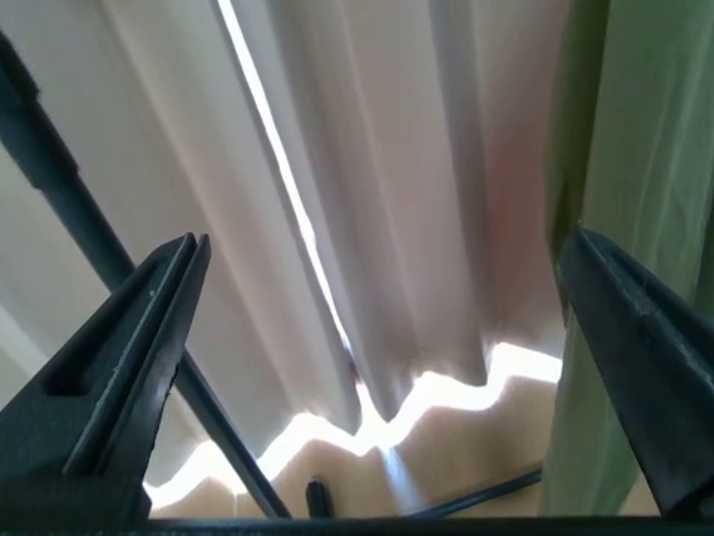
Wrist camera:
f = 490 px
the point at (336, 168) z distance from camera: 0.52 m
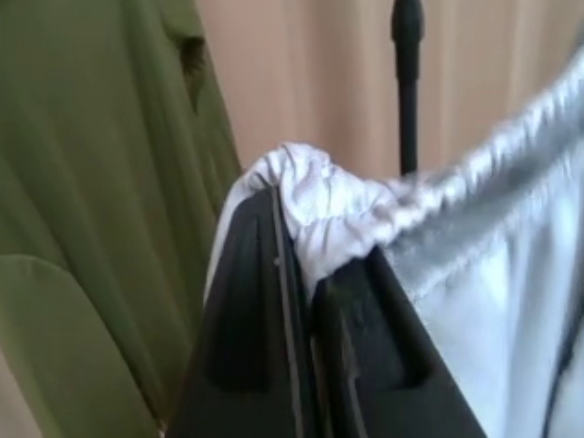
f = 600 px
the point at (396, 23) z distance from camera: 0.61 m
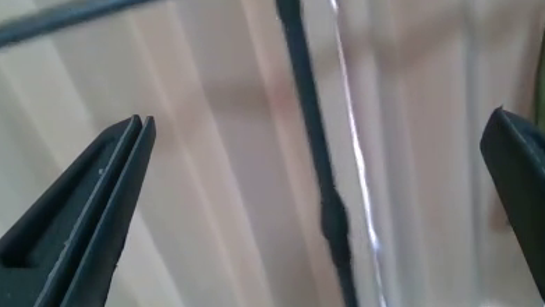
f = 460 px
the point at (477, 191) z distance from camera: 0.77 m
